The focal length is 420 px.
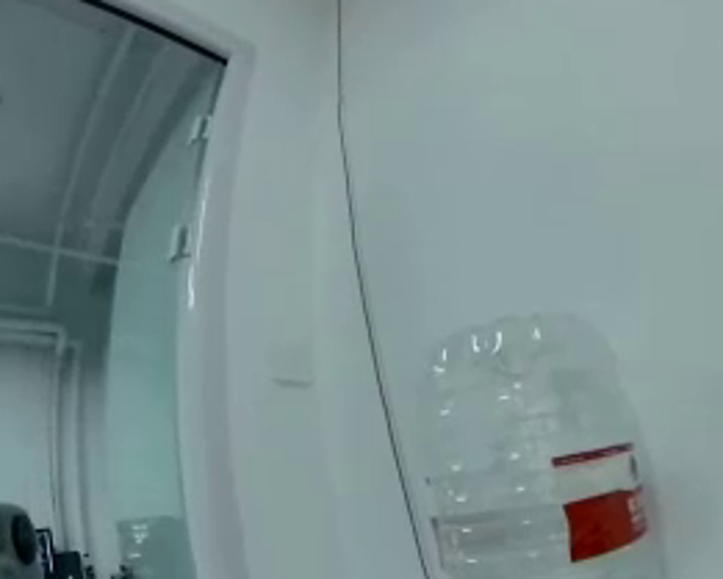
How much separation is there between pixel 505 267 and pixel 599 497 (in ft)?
1.48

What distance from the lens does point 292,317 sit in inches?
41.96

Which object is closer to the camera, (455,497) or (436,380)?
(455,497)

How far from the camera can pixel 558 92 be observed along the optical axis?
0.71m

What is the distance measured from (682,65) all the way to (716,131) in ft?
0.50

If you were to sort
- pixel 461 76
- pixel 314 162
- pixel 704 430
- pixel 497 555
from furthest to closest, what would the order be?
1. pixel 314 162
2. pixel 461 76
3. pixel 704 430
4. pixel 497 555

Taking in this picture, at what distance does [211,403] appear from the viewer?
0.89 m

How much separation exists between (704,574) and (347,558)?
731 millimetres

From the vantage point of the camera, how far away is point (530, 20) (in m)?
0.83

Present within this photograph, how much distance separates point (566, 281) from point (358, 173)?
66.0cm

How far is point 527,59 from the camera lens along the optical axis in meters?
0.79

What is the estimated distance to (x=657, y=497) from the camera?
1.309ft

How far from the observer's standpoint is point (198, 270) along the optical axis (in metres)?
0.99

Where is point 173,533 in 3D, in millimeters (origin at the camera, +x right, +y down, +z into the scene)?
(-451, 489, 865)

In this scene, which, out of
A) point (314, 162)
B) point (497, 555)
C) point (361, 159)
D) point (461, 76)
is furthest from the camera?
point (314, 162)

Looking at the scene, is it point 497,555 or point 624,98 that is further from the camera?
point 624,98

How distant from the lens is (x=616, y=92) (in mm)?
617

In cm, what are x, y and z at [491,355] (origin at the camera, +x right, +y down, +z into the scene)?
(12.9, 6.5, 41.0)

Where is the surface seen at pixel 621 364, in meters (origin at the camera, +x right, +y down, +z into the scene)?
(0.352, 0.092, 0.493)

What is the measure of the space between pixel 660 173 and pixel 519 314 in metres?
0.32

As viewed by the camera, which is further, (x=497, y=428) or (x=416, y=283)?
(x=416, y=283)

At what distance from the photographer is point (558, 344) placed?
0.39 metres

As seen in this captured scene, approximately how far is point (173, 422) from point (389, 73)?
986 millimetres
